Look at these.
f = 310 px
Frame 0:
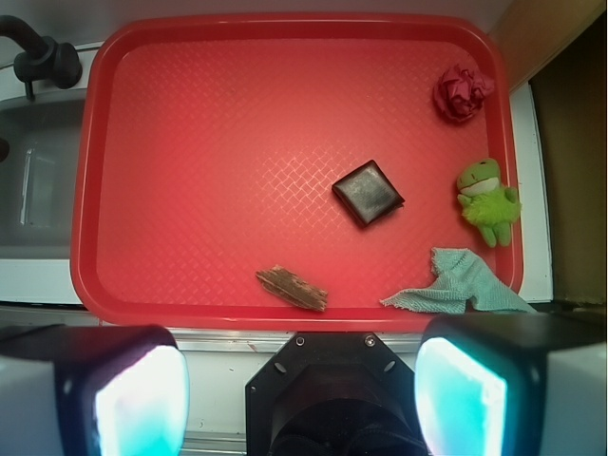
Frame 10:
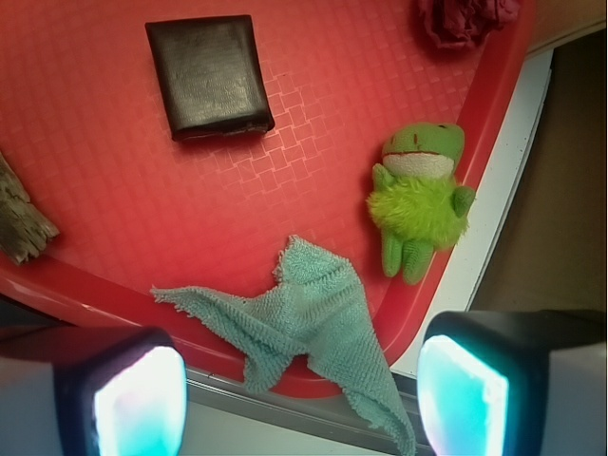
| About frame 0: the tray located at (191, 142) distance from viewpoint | 31 cm |
